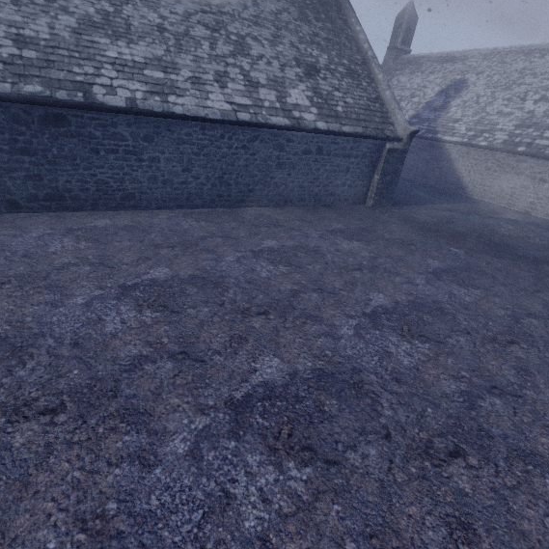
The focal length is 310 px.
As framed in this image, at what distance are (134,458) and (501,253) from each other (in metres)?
11.9

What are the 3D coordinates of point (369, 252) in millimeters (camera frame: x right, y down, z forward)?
(2714, -644, 9045)

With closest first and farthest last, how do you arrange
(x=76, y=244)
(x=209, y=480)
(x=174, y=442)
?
(x=209, y=480), (x=174, y=442), (x=76, y=244)

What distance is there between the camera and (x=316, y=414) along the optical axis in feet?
12.9

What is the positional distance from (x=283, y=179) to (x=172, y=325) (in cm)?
809

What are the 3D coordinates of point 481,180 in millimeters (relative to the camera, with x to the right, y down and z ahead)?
(12291, -5572, 18874)

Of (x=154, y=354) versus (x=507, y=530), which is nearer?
(x=507, y=530)

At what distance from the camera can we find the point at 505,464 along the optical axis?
3.72 m

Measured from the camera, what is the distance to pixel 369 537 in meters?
2.86

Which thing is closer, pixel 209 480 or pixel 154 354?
pixel 209 480

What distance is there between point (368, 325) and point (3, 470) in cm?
529

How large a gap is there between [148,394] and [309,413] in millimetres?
2032

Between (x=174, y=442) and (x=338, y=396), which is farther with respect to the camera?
(x=338, y=396)

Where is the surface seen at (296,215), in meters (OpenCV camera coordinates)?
(0.79, -2.15, 11.29)

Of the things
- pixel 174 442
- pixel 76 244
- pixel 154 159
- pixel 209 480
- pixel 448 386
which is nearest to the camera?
pixel 209 480

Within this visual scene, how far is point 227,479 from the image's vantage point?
3.09 m

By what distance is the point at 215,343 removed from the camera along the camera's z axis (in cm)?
477

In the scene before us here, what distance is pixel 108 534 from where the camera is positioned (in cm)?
256

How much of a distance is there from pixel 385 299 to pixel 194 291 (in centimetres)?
402

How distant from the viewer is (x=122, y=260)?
661cm

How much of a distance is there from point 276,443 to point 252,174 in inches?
360

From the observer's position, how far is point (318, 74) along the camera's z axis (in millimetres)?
12017

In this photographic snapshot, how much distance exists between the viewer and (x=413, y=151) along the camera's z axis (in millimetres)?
22465
